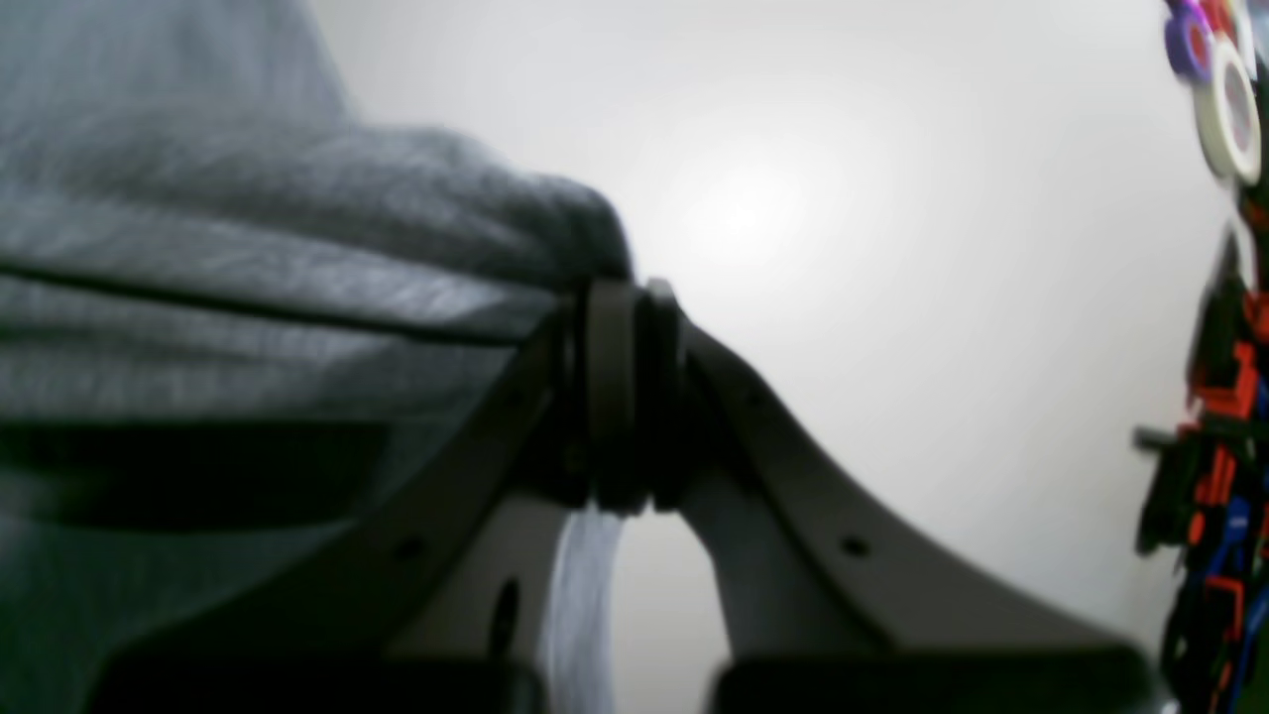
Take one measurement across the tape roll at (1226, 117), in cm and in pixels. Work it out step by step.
True span ≈ 11.4 cm
Edges: (1213, 43), (1238, 180)
Span in pixels = √((1238 − 1213)² + (180 − 43)²) = 139 px
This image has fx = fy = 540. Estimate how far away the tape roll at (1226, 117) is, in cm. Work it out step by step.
Distance = focal length × true span / span in pixels = 540 × 11.4 / 139 = 44.3 cm
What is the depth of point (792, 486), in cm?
6.6
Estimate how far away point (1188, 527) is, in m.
0.39
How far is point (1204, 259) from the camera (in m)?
0.45
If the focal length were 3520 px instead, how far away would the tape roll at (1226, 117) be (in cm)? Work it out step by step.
Distance = focal length × true span / span in pixels = 3520 × 11.4 / 139 = 288.7 cm
